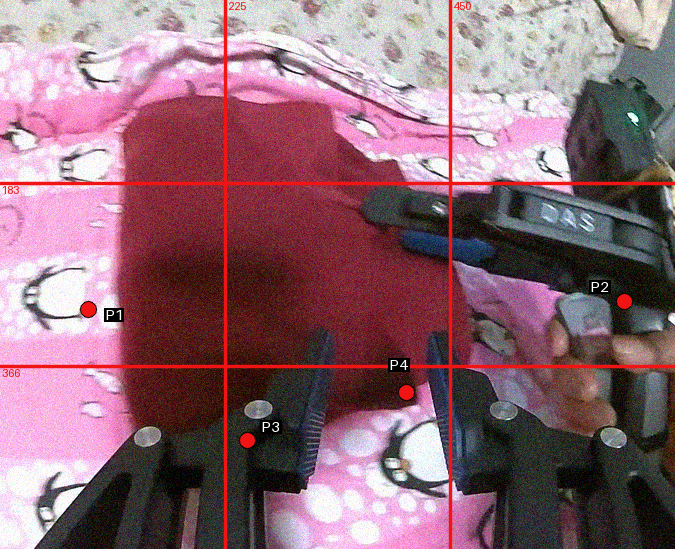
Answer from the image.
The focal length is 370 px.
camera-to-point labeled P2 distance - 14 centimetres.
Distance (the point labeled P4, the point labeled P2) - 12 centimetres.
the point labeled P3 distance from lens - 7 centimetres.
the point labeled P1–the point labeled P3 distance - 18 centimetres.
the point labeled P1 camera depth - 19 centimetres.
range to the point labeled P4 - 20 centimetres.
